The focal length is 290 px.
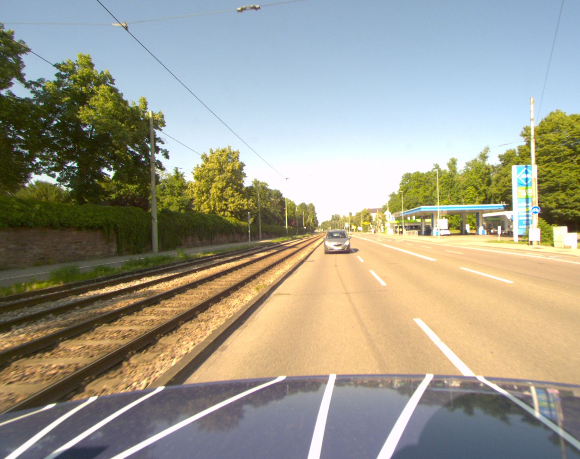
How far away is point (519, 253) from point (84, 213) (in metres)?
26.6

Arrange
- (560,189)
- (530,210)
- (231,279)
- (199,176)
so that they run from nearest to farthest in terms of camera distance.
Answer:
(231,279), (530,210), (560,189), (199,176)

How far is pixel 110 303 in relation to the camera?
8.31 meters

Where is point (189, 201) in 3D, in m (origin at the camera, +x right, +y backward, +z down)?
(-15.70, -49.68, -4.53)

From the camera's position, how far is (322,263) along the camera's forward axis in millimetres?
14622

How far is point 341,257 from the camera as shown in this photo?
1730cm

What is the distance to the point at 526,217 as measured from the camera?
22244 mm

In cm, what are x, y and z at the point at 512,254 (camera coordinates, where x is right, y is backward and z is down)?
(1458, -1669, 162)

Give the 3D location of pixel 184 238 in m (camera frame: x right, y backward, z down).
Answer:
(-9.22, -27.73, 0.81)

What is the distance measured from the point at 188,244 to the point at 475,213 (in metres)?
58.0

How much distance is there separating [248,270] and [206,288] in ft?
13.8

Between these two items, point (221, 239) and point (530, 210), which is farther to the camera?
point (221, 239)

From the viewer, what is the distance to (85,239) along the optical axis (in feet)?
58.3

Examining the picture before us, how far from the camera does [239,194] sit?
157 ft

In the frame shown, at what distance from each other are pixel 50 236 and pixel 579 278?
2219 cm

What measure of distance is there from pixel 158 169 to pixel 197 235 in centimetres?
716

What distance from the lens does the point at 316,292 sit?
25.9 ft

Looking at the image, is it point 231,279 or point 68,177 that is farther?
point 68,177

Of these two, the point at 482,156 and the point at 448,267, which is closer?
the point at 448,267

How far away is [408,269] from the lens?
444 inches

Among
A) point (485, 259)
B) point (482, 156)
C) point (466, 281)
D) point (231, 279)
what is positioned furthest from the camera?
point (482, 156)

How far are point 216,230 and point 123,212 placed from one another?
13686mm

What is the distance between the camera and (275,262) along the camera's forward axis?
1654 cm
